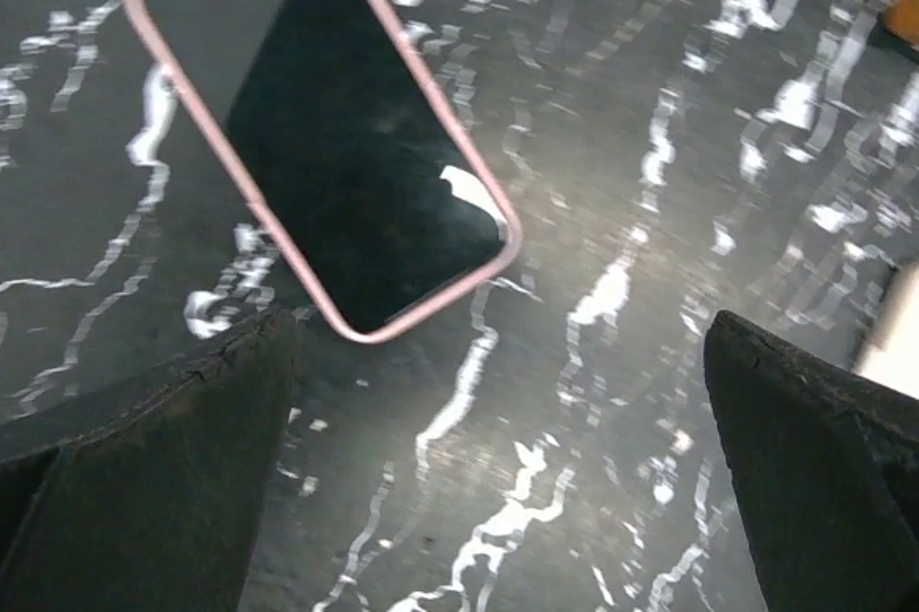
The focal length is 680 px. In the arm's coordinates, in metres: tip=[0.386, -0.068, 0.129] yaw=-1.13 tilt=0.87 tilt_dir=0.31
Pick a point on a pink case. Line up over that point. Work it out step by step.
Pink case: at (136, 2)
Where the gripper would land: (462, 289)
Error right in the picture ≈ -0.111 m
Error up in the picture ≈ 0.098 m
Picture right, in the arm's axes = (cos(yaw), sin(yaw)) = (cos(-1.13), sin(-1.13)) = (0.427, -0.904)
Picture up, in the arm's axes = (-sin(yaw), cos(yaw)) = (0.904, 0.427)
Move = error right * picture right + error up * picture up = -0.111 * (0.427, -0.904) + 0.098 * (0.904, 0.427) = (0.041, 0.142) m
Goal = tip + move = (0.386, -0.068) + (0.041, 0.142) = (0.427, 0.074) m
Length of the move = sqrt(0.041^2 + 0.142^2) = 0.148 m
Lined up already (within 0.02 m)? 0.148 >= 0.02, so no
